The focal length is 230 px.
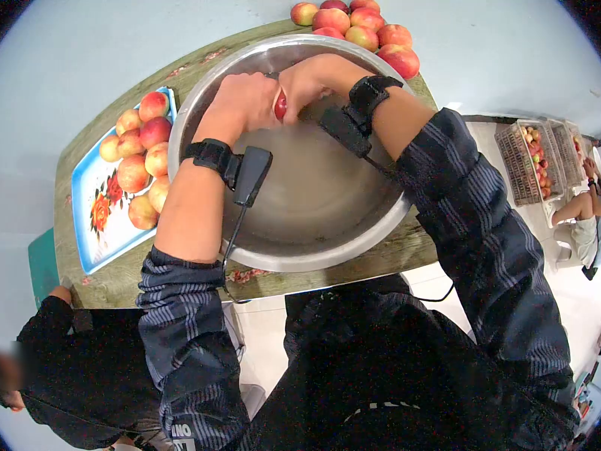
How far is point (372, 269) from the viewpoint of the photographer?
343 mm

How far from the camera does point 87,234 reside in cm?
42.9

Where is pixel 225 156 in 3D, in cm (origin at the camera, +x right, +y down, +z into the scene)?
(-8.4, -7.8, 24.2)

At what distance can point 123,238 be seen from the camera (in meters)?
0.407

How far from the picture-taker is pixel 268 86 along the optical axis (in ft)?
0.914

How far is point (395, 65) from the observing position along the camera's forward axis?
0.987 ft

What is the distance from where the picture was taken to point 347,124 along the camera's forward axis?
243mm

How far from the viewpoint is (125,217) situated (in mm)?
406

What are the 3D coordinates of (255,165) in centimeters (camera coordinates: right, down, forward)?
(-5.2, -7.0, 25.7)

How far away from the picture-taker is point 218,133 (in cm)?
24.3

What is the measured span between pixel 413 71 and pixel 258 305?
1.503 meters

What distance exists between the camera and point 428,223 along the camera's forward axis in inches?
8.34

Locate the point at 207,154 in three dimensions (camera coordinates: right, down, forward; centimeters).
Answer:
(-10.1, -7.8, 23.0)

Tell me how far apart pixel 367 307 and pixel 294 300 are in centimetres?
16.5
